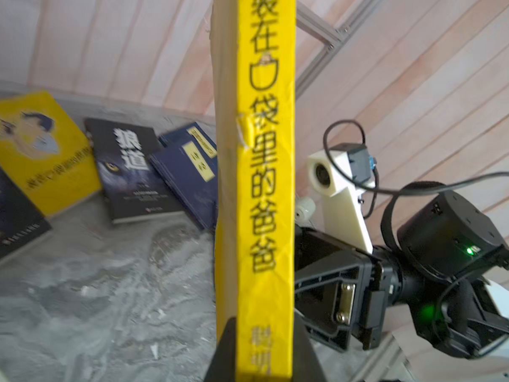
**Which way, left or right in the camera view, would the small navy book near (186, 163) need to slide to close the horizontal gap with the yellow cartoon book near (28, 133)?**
left

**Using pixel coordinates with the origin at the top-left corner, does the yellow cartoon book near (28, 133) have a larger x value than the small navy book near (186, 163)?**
no

